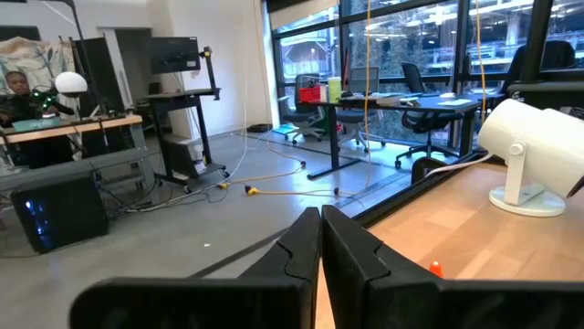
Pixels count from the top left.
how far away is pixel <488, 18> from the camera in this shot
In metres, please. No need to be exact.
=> 2.9
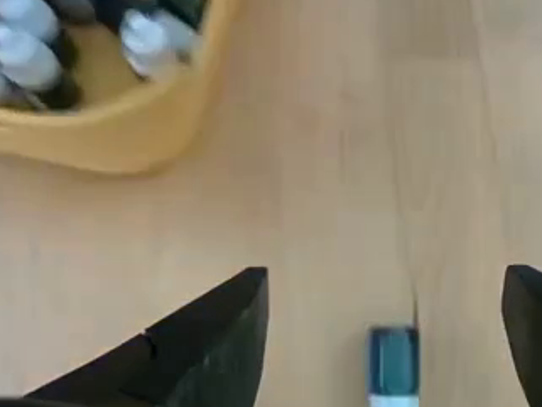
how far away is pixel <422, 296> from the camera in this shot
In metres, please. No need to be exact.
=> 0.2
